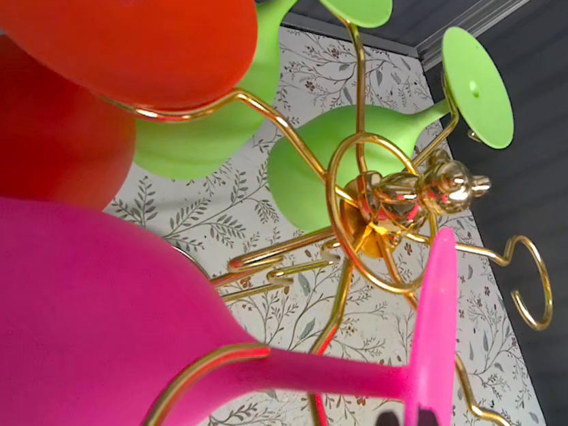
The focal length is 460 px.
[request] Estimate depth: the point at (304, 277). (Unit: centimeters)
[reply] 52.9 centimeters.
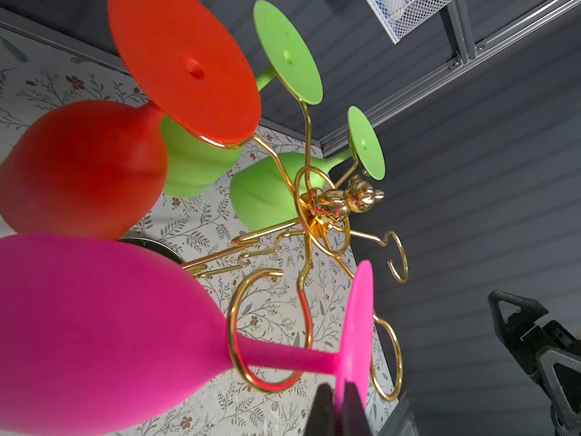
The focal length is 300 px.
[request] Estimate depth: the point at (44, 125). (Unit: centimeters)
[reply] 20.3 centimeters.
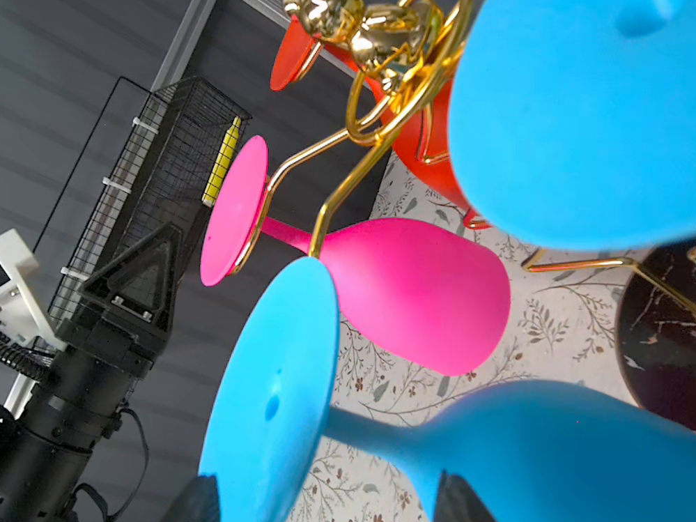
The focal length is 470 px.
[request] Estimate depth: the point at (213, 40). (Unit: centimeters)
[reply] 71.3 centimeters.
